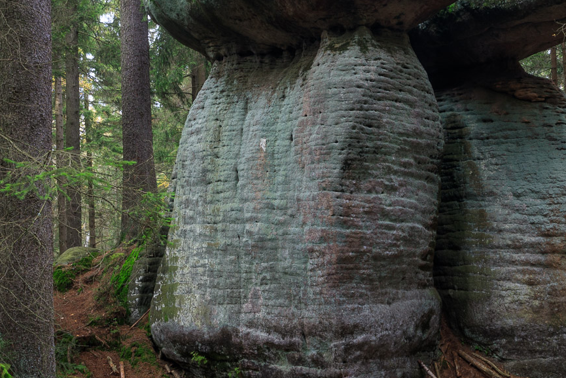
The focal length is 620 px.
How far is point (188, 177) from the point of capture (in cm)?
935

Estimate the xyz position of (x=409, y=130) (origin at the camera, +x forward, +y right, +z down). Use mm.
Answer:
(7587, 1584, -736)

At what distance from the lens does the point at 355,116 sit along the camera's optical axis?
732cm

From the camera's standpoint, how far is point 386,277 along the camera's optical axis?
7.39 m

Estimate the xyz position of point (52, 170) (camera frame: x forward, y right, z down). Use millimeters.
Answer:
(6236, -2169, -196)

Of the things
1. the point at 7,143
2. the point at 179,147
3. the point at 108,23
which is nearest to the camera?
the point at 7,143

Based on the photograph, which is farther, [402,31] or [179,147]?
[179,147]

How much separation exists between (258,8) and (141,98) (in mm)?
4595

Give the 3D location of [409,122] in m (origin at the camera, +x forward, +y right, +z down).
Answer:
(7.60, 1.60, -0.83)

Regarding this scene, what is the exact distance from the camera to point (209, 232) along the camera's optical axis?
889 centimetres

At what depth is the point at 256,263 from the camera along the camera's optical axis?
814 centimetres

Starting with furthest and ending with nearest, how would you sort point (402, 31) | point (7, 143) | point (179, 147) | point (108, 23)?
point (108, 23), point (179, 147), point (402, 31), point (7, 143)

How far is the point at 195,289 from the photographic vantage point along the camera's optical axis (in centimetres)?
882

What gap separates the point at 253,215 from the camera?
327 inches

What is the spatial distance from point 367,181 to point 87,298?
238 inches

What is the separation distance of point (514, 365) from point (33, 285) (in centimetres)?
576

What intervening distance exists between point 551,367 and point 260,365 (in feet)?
12.0

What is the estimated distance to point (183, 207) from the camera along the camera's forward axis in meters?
9.39

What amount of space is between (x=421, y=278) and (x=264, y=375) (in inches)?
88.4

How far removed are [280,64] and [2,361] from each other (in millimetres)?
4954

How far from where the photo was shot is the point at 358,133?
7.29 m

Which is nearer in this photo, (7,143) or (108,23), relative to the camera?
(7,143)

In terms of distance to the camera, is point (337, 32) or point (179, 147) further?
point (179, 147)
